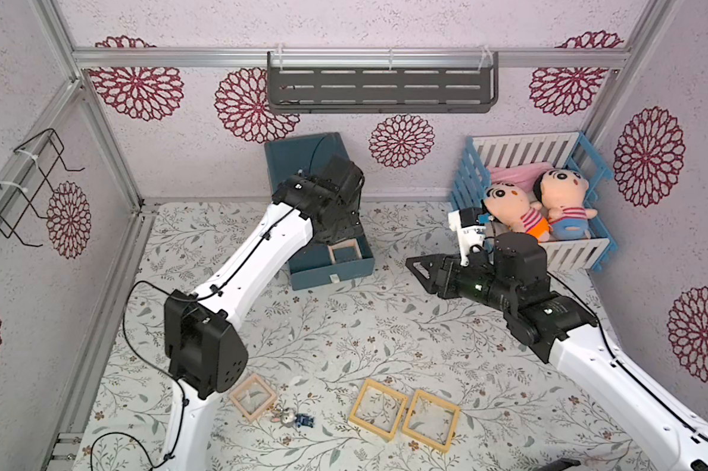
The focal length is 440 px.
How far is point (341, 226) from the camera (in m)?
0.81
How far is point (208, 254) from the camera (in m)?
1.13
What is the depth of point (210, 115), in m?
1.08
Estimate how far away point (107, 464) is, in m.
0.81
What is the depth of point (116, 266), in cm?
116.1
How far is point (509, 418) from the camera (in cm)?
86.6
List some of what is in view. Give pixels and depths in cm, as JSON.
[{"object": "tilted small wooden brooch box", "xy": [252, 396], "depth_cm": 89.2}, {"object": "large yellow wooden brooch box", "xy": [380, 409], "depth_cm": 87.5}, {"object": "right large yellow brooch box", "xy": [429, 417], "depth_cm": 86.3}, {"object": "blue dressed plush doll", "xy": [560, 191], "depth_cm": 104.1}]
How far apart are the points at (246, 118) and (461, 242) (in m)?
0.64
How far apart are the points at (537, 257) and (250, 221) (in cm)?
78.6
